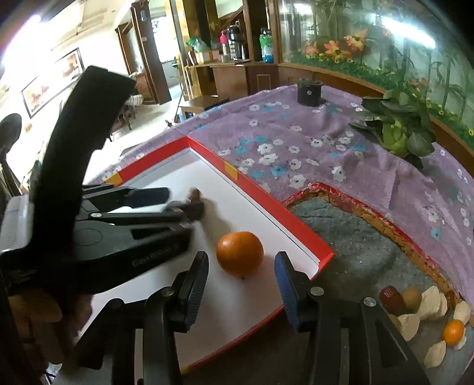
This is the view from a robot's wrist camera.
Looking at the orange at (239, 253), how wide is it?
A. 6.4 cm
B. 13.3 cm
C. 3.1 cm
C
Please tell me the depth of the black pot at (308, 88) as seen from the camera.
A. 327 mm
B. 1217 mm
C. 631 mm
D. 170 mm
A
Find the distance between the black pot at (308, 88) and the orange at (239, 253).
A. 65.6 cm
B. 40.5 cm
B
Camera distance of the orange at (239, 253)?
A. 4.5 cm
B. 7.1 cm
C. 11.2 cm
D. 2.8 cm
C
